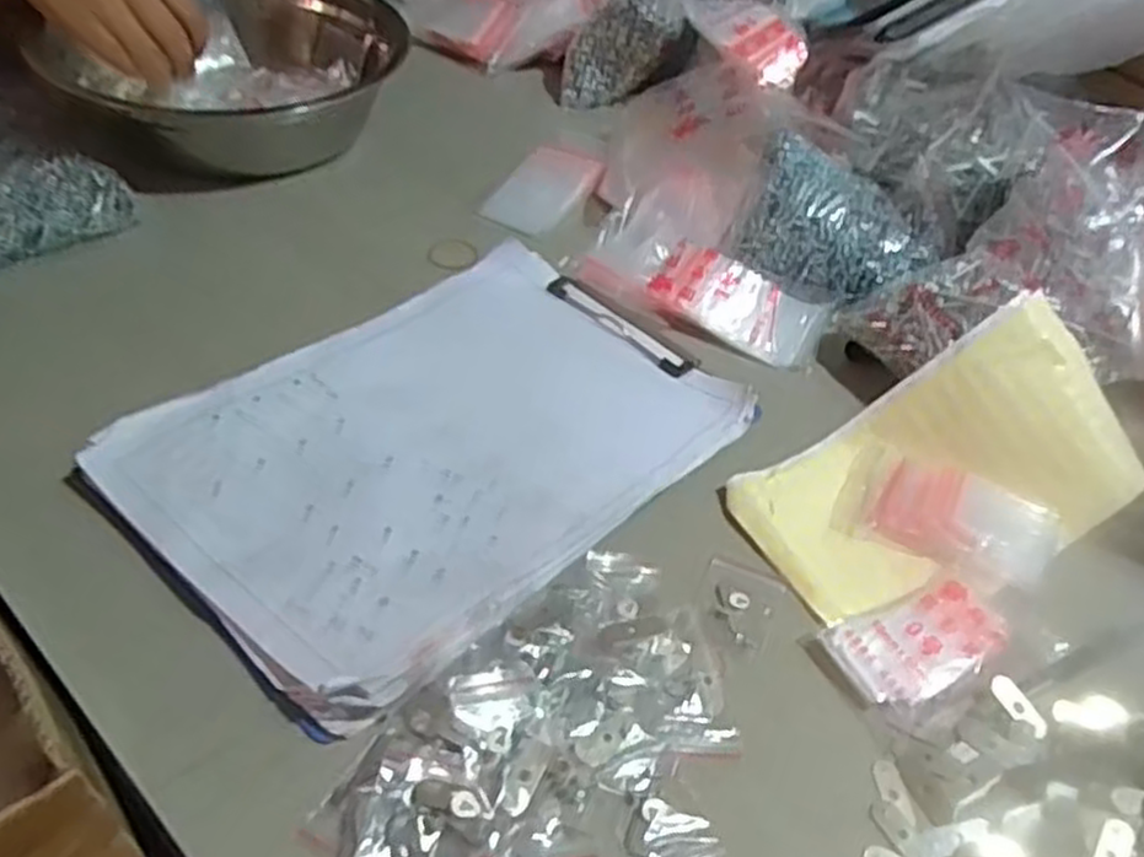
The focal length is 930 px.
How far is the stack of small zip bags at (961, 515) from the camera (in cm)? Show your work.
Edges: (845, 480), (1059, 551)
Actual size ≈ 12.3 cm
Size in pixels = √((1059 − 845)² + (551 − 480)²) = 225 px
Depth = focal length × actual size / size in pixels = 930 × 12.3 / 225 = 50.8 cm
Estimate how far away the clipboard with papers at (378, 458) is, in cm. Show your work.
Edges: (195, 610), (592, 296)
Actual size ≈ 27.5 cm
Size in pixels = √((592 − 195)² + (610 − 296)²) = 506 px
Depth = focal length × actual size / size in pixels = 930 × 27.5 / 506 = 50.5 cm
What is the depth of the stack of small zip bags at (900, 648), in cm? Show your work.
Edges: (848, 683), (1001, 614)
Actual size ≈ 8.1 cm
Size in pixels = √((1001 − 848)² + (683 − 614)²) = 168 px
Depth = focal length × actual size / size in pixels = 930 × 8.1 / 168 = 44.8 cm
